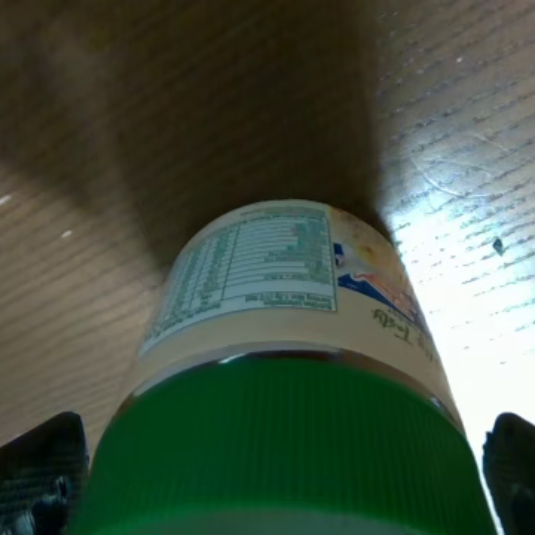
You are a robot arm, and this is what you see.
Are my finger tips less than 10 centimetres off from the ribbed green lid at x=269, y=445? Write 1 for yes and 0 for no.

1

